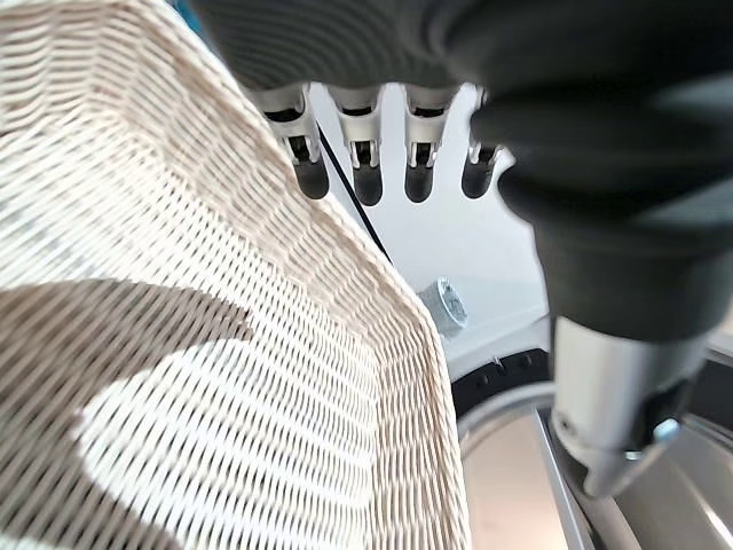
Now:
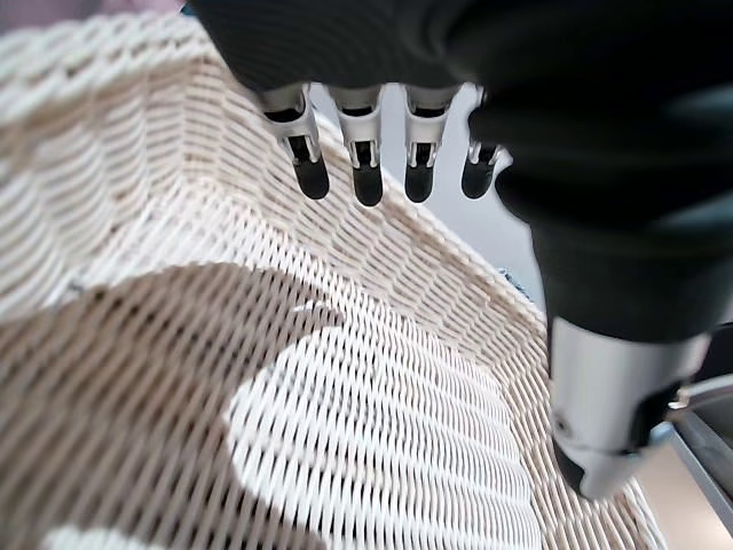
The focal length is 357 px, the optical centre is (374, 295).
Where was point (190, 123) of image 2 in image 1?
[103, 58]
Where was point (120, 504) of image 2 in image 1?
out of view
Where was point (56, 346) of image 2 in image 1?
out of view
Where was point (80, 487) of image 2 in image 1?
out of view
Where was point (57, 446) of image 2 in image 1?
out of view
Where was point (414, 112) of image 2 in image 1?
on the gripper
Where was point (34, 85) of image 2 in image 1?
out of view
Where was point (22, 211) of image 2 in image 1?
out of view
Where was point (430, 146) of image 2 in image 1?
on the gripper
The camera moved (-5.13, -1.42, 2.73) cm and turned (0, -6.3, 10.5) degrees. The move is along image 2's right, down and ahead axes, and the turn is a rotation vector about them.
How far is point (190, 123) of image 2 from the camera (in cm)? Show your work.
Match in image 1: (103, 58)
Lens distortion: small
Corrected for the turn = (103, 58) rotated by (0, 6.3, -10.5) degrees = (126, 122)
Parallax in x = 126 - 190 = -64 px
Pixels from centre = 126 - 374 = -248 px
Depth = (focal length · move right - pixels from centre · move ahead) / parallax = (357 · (-5.13) - (-248) · 2.73) / (-64) = (-1831.41 - (-677.04)) / (-64) = -1154.37 / (-64) = 18.0 cm
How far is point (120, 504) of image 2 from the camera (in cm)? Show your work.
Match in image 1: out of view, so can't triangulate
Depth by eye ≈ 10.0 cm
